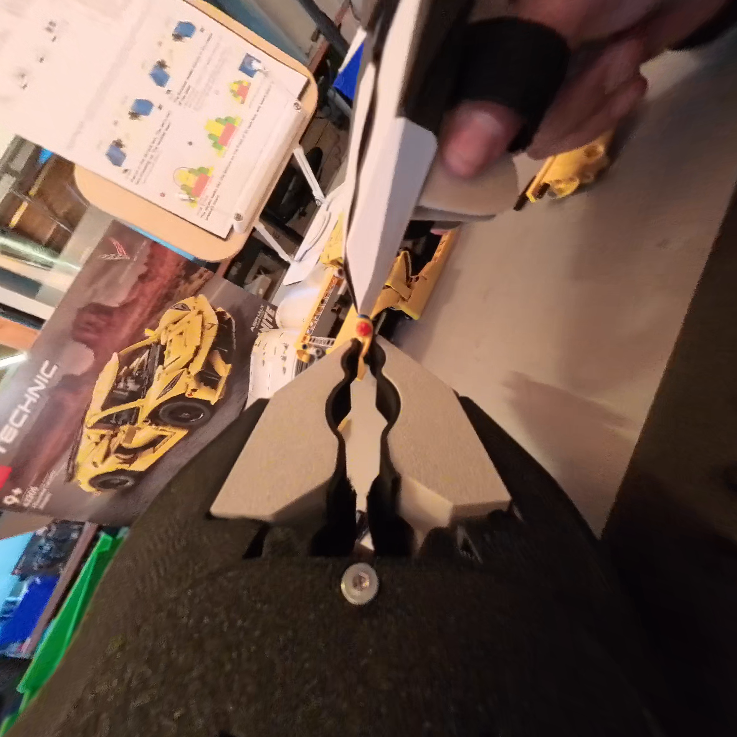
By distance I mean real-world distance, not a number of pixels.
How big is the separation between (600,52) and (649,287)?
0.292 feet

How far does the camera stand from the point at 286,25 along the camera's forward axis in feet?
11.40

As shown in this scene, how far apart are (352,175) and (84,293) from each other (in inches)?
18.07

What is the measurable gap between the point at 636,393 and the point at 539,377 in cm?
3.8

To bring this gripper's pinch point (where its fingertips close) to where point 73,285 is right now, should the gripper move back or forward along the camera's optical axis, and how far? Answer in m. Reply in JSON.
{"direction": "forward", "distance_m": 0.248}

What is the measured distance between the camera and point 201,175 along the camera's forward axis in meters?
0.45

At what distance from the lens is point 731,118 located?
5.27 inches

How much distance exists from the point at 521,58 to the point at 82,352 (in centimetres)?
52.5

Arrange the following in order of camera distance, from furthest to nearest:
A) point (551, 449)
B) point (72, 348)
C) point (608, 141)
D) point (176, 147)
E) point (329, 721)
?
point (176, 147), point (72, 348), point (608, 141), point (551, 449), point (329, 721)

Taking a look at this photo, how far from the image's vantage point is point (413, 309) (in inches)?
9.49

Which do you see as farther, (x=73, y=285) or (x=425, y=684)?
(x=73, y=285)

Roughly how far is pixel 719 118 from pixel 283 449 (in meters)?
0.23

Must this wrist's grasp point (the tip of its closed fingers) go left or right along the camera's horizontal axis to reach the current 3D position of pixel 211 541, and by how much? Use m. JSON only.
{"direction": "left", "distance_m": 0.030}

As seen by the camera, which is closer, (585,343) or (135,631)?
(135,631)

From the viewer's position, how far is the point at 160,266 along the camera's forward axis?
45.0cm

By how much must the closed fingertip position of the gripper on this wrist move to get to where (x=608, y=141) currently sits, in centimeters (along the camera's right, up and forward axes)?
(13.3, 11.2, 1.9)

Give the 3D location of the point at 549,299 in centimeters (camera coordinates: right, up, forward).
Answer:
(9.7, 3.7, 16.6)

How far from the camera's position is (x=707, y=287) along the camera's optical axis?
0.10 m

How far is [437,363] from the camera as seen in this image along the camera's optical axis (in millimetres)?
211

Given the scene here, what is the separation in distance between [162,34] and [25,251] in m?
5.01

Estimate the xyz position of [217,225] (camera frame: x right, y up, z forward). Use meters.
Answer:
(-0.222, 0.211, 0.455)

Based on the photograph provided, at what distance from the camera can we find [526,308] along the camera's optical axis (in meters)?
0.17

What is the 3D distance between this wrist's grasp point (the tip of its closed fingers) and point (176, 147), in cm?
50.5

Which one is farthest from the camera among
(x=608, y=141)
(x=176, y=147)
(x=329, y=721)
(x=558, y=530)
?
(x=176, y=147)

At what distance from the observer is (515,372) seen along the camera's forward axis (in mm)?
163

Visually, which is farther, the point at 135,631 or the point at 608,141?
the point at 608,141

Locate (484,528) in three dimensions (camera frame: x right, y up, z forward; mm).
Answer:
(23, -32, 62)
